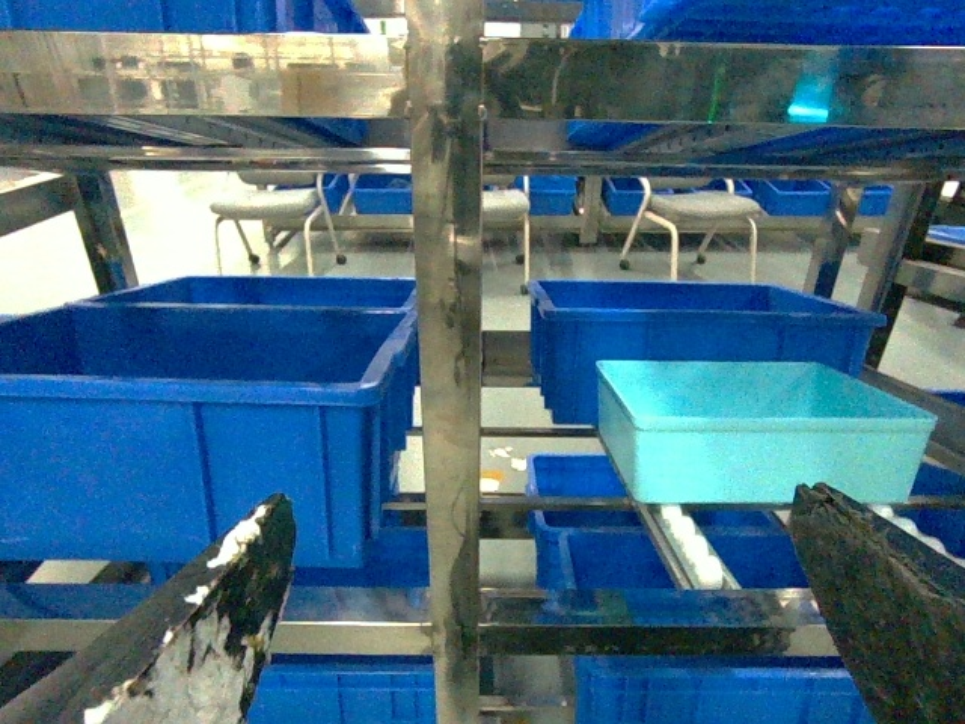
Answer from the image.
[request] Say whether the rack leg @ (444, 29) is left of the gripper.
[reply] Yes.
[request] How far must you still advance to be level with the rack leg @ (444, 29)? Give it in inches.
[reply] 9.9
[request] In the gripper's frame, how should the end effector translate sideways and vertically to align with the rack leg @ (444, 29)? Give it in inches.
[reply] 1.2 left and 2.5 up
